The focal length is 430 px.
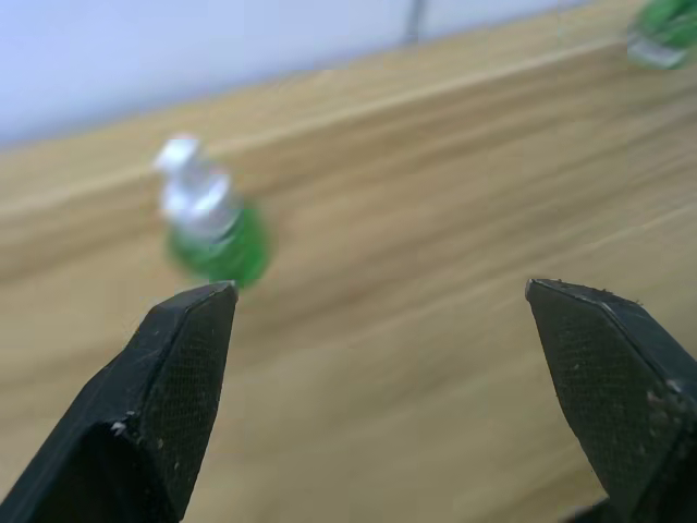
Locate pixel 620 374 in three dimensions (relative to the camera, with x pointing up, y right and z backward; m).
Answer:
(-0.019, 0.044, -0.069)

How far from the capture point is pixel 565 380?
0.086 m

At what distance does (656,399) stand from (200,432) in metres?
0.074

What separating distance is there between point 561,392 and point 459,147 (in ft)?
0.778

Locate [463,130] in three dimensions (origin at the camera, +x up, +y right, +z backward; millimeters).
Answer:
(93, 84, -308)

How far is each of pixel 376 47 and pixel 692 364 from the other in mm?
314

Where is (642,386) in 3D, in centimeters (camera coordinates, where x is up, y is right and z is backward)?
(-1.9, 4.4, -6.4)

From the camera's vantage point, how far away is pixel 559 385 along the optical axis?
0.089 metres

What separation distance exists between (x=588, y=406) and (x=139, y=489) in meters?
0.077

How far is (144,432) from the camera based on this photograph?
59 millimetres

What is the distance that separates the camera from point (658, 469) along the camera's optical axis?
6.1 cm

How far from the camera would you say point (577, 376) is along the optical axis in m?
0.082

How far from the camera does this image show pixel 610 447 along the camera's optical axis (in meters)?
0.071

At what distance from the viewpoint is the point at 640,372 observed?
0.211 feet

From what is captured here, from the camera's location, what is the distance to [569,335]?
86 millimetres

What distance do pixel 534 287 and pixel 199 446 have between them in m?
0.078

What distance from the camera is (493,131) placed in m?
0.308
